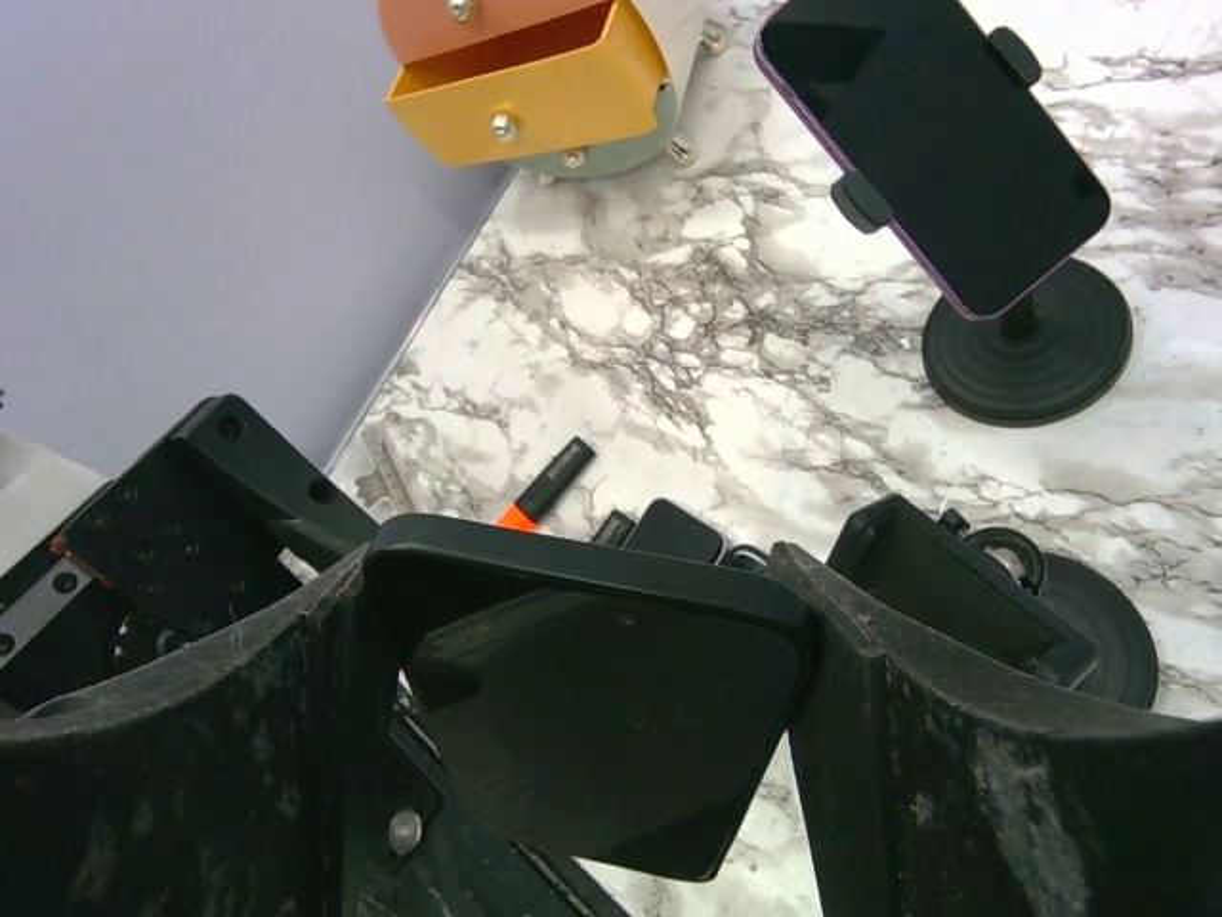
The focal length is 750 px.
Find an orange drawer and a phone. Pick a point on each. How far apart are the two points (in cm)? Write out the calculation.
Orange drawer: at (569, 81), depth ≈ 51.9 cm
Phone: at (902, 86), depth ≈ 28.5 cm
Difference across the image ≈ 18.8 cm
Depth difference = 51.9 - 28.5 = 23.4 cm
Total distance = √(difference across the image² + depth difference²) = √(18.8² + 23.4²) = 30.0 cm
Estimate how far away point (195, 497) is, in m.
0.221
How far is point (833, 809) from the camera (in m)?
0.106
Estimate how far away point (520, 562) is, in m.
0.106
